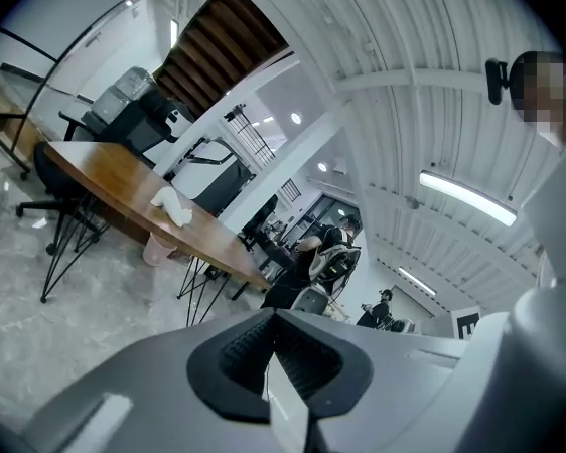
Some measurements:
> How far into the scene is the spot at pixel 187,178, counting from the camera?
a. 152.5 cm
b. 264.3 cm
a.
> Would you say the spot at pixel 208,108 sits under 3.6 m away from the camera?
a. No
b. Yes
b.
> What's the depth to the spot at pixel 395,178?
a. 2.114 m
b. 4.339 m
a.
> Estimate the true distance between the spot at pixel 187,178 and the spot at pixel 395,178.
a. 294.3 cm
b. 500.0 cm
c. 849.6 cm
a.
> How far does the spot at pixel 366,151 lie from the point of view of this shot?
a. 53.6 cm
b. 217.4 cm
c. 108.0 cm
b.
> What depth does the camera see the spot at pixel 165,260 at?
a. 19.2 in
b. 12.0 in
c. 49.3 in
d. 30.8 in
c.
